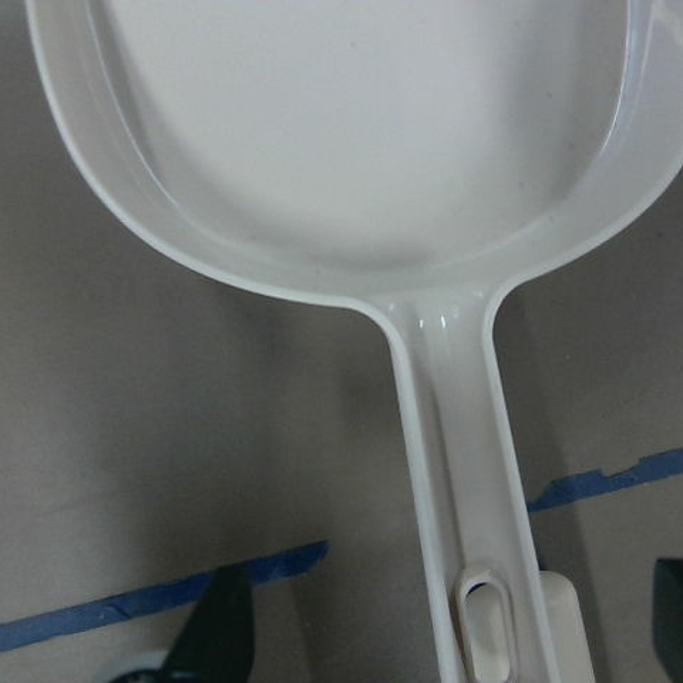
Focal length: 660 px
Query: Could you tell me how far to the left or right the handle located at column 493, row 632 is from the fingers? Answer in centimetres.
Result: right 1.3
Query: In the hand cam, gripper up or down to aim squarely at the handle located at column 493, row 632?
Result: down
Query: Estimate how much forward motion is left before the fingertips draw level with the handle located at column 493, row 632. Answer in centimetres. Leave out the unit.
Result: 1.4
